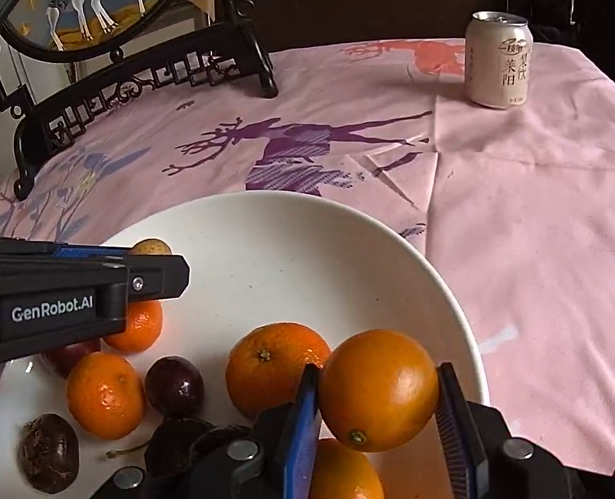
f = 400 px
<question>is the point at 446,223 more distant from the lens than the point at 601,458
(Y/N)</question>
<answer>Y</answer>
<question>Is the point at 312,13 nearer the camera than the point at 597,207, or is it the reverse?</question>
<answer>the point at 597,207</answer>
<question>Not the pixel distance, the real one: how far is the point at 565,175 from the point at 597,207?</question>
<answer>~0.037 m</answer>
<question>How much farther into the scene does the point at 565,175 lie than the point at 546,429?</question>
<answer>~0.104 m</answer>
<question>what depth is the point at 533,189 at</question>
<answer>~0.229 m</answer>
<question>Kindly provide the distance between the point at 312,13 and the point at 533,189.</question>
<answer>~1.003 m</answer>
